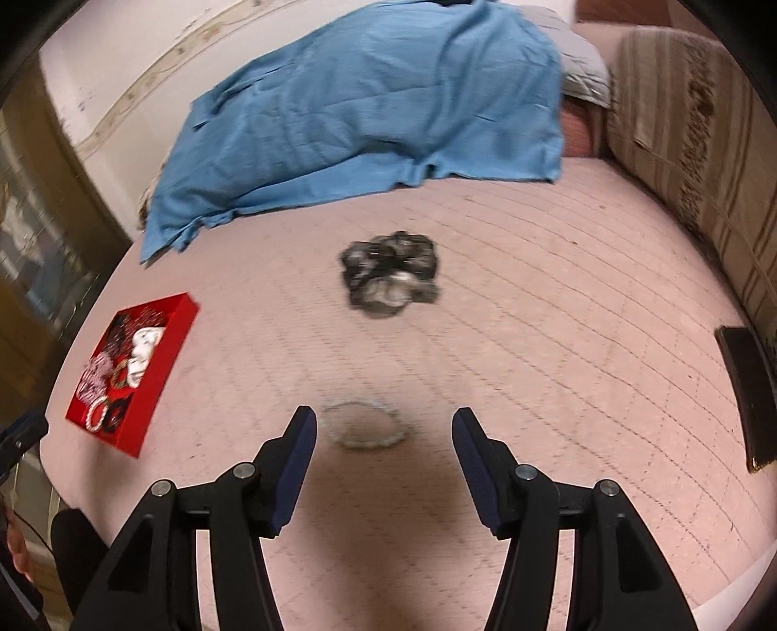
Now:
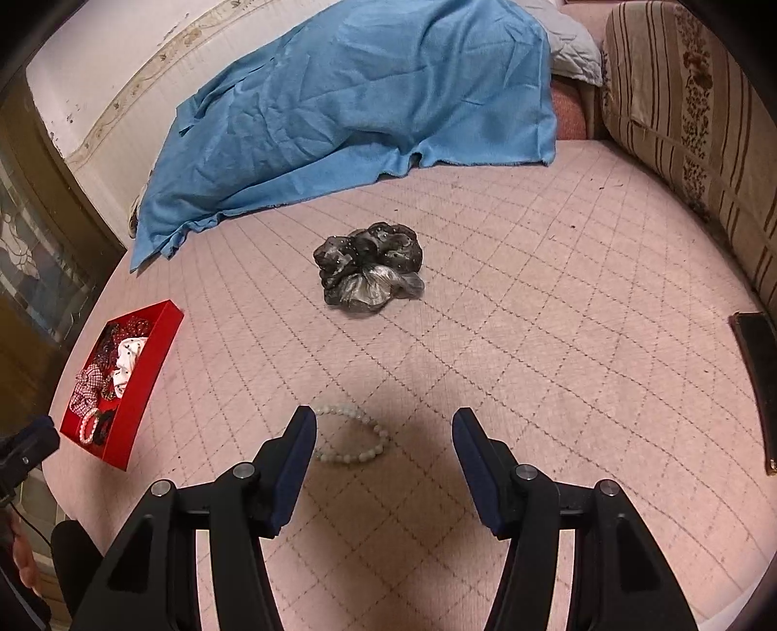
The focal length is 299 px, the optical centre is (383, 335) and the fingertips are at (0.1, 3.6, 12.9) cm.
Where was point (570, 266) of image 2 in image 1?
[571, 279]
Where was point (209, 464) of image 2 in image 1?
[231, 451]
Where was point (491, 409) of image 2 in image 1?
[499, 402]
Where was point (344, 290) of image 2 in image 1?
[365, 292]
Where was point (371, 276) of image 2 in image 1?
[391, 280]
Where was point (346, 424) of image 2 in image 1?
[369, 413]
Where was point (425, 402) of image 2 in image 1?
[442, 394]
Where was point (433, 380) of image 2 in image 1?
[449, 375]
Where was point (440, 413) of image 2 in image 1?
[455, 404]
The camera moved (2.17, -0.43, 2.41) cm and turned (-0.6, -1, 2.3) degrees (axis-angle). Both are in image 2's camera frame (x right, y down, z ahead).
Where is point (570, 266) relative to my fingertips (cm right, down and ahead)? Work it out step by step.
Same point in image 1: (571, 279)
Lens distortion: too large to triangulate
Depth ~ 22.7 cm
Right of the camera ~ 17.0 cm
Down from the camera ~ -6.3 cm
Offset = (right, down, depth) - fingertips = (17.0, -6.3, 22.7) - (0.1, 3.6, 12.9) = (16.9, -9.9, 9.8) cm
Between the fingers? no
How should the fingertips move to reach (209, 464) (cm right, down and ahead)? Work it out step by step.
Same point in image 1: (231, 451)
Lens distortion: too large to triangulate
Depth ~ 20.9 cm
Right of the camera ~ -15.1 cm
Down from the camera ~ 11.2 cm
Offset = (right, down, depth) - fingertips = (-15.1, 11.2, 20.9) - (0.1, 3.6, 12.9) = (-15.2, 7.6, 8.0) cm
Between the fingers? no
